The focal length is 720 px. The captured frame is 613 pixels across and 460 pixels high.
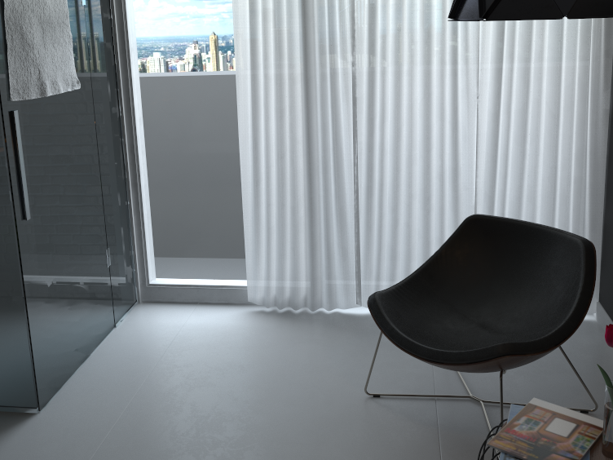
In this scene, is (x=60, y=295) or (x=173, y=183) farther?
(x=173, y=183)

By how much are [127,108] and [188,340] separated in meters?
1.29

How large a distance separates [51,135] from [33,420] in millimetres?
1199

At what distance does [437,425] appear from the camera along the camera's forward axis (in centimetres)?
291

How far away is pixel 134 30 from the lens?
3.80 metres

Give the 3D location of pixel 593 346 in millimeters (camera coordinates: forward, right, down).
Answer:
(3525, 1366, 550)

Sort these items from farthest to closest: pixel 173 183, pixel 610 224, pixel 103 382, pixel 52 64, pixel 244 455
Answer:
1. pixel 173 183
2. pixel 610 224
3. pixel 103 382
4. pixel 52 64
5. pixel 244 455

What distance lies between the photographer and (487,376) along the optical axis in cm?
327

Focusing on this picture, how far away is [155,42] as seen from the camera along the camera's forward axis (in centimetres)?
380

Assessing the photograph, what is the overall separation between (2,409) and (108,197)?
1156mm

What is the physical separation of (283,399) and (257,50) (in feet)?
5.64

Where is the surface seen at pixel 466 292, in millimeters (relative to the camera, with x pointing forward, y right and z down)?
(3192, 698, 270)

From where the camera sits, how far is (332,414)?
300cm

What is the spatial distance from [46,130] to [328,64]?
142 centimetres

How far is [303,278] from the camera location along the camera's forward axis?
3985 mm

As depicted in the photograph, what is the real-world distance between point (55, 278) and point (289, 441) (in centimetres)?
125

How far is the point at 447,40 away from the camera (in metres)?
3.52

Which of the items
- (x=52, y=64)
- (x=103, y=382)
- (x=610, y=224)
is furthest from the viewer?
(x=610, y=224)

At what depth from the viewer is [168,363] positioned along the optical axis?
11.4ft

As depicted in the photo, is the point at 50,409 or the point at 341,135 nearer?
the point at 50,409

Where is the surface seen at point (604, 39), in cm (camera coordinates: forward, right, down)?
(342, 142, -91)

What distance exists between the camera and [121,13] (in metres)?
3.72

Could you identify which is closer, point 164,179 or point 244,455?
point 244,455
